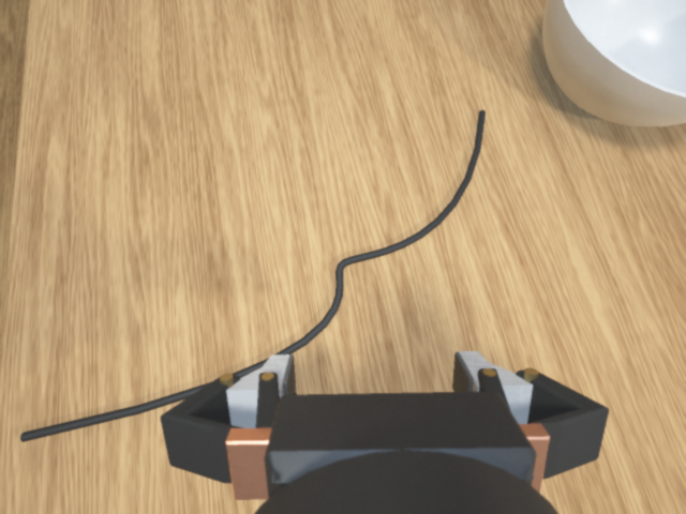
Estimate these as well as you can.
Question: Please compare point [517, 268] and the bowl at [629, 42] and say which is nearer to the camera.
(A) point [517, 268]
(B) the bowl at [629, 42]
Answer: A

Question: Need depth of point [384, 8] from the camera.
(A) 0.32 m
(B) 0.09 m
(C) 0.17 m
(D) 0.05 m
Answer: A

Question: Tell me if point [14, 117] is beyond 2 m from the camera.
(A) No
(B) Yes
Answer: A

Question: how about point [112, 231], is it farther than 0.1 m from the camera
(A) No
(B) Yes
Answer: B

Question: Which is closer: point [321, 115], point [65, 361]?
(A) point [321, 115]
(B) point [65, 361]
Answer: B

Question: the depth at point [136, 480]?
(A) 0.10 m
(B) 0.19 m
Answer: B

Question: What's the spatial distance between the bowl at [629, 42] and point [517, 268]?
(A) 0.43 m
(B) 0.24 m
(C) 0.08 m
(D) 0.14 m
Answer: B

Question: I want to know how far point [321, 115] is from point [112, 231].
(A) 0.28 m
(B) 0.17 m
(C) 0.47 m
Answer: B

